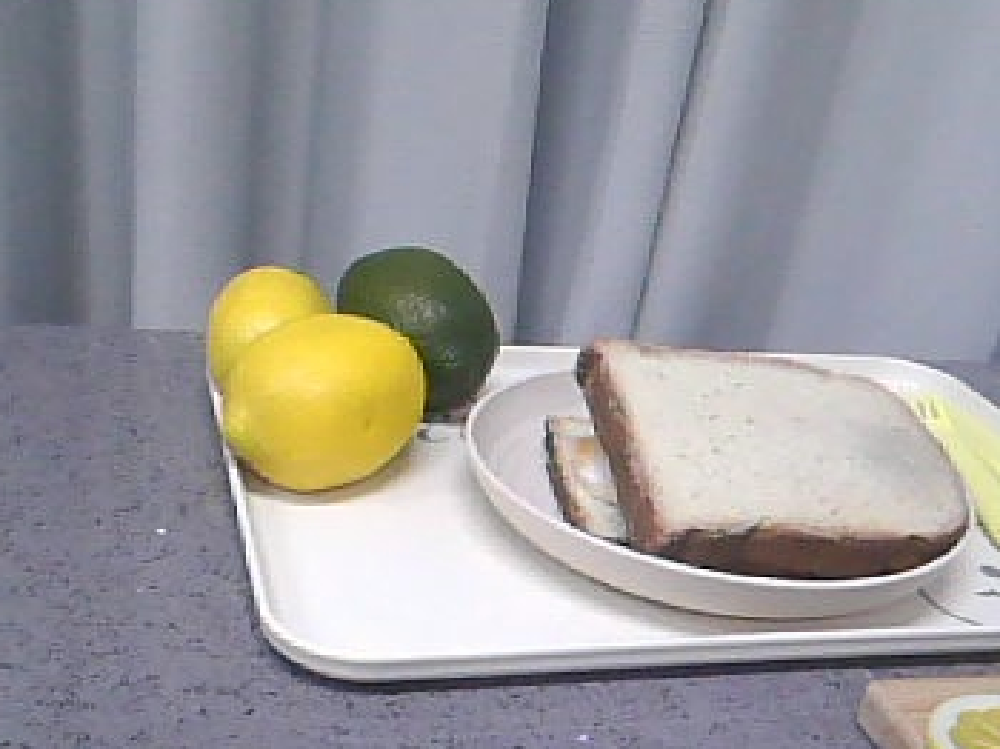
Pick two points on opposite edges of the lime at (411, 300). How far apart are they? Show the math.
Actual size ≈ 6.9 cm
Opposite edges: (372, 254), (481, 383)
Size in the image = sqrt((481 - 372)^2 + (383 - 254)^2) = 169 px
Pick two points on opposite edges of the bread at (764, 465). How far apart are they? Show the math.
Actual size ≈ 13.5 cm
Opposite edges: (600, 448), (961, 487)
Size in the image = sqrt((961 - 600)^2 + (487 - 448)^2) = 363 px
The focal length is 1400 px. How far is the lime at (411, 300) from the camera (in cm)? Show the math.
Distance = focal length * actual size / size in the image = 1400 * 6.9 / 169 = 57.2 cm
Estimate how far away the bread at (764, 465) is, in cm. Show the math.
Distance = focal length * actual size / size in the image = 1400 * 13.5 / 363 = 52.1 cm
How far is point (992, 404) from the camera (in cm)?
67.2
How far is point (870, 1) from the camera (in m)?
0.70
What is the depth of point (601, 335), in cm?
70.8
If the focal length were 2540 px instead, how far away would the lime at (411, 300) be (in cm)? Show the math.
Distance = focal length * actual size / size in the image = 2540 * 6.9 / 169 = 103.7 cm
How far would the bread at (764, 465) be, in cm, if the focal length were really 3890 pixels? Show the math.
Distance = focal length * actual size / size in the image = 3890 * 13.5 / 363 = 144.7 cm
